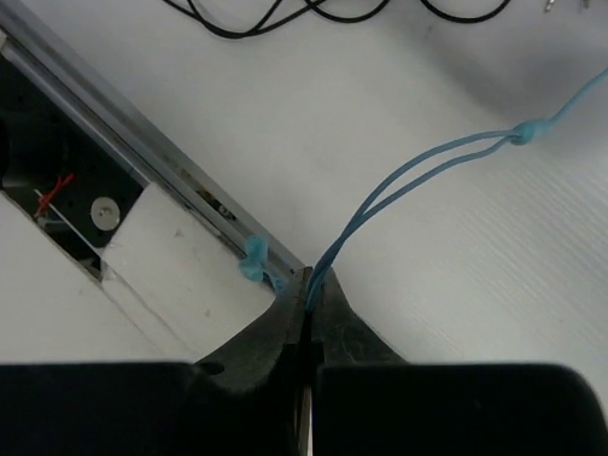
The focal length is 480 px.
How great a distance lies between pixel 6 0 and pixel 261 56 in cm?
26.5

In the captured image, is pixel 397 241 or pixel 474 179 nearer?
pixel 474 179

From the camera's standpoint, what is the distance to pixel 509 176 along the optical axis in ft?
1.01

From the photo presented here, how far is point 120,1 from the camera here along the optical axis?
0.40 metres

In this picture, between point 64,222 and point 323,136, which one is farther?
point 64,222

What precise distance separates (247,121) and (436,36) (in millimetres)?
152

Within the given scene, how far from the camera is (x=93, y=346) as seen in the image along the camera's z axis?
0.45m

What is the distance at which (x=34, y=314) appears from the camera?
18.79 inches

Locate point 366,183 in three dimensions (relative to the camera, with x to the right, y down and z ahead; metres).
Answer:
(0.045, -0.032, 0.343)

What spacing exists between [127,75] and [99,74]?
2.9cm

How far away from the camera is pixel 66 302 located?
46.0 cm

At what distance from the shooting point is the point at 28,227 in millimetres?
468

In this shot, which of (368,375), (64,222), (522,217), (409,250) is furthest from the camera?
(64,222)

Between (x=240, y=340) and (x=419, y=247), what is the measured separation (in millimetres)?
261

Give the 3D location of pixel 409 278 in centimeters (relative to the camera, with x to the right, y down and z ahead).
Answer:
(7.6, 3.6, 33.9)

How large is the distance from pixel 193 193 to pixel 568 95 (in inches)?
11.23

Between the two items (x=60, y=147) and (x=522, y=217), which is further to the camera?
(x=60, y=147)

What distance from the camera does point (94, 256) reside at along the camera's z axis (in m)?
0.45

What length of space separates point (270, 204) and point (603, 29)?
0.25 m

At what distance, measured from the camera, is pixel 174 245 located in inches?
15.98

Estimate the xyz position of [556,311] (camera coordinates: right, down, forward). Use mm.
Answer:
(167, 55, 305)

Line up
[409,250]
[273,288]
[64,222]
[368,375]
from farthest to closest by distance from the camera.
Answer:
[64,222], [273,288], [409,250], [368,375]

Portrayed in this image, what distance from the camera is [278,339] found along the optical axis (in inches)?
3.51
